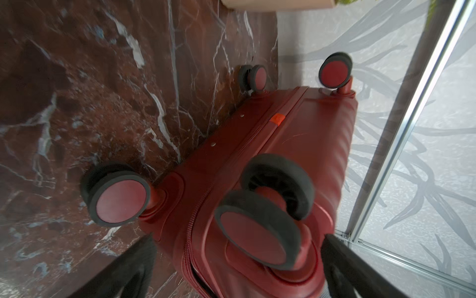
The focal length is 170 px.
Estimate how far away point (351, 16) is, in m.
0.440
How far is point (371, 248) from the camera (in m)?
0.819
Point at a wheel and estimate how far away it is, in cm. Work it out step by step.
Position in the image: (270, 171)
Endpoints: (248, 163), (313, 201)
Apparent size = sqrt((313 - 248)^2 + (201 - 163)^2) = 75 px
Real size ≈ 5.0 cm
Distance from the camera = focal length * real size / apparent size = 170 * 5.0 / 75 = 11.3 cm
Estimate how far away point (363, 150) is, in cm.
60.9
